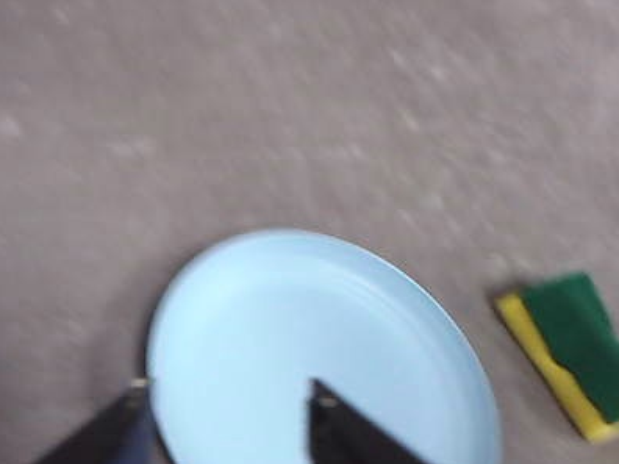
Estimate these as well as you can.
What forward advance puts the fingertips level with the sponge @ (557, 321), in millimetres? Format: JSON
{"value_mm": 311}
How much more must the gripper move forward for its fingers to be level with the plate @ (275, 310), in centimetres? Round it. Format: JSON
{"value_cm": 27}
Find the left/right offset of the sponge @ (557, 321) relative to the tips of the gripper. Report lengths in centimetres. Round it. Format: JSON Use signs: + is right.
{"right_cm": 21}
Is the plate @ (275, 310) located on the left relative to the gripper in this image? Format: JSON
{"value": false}
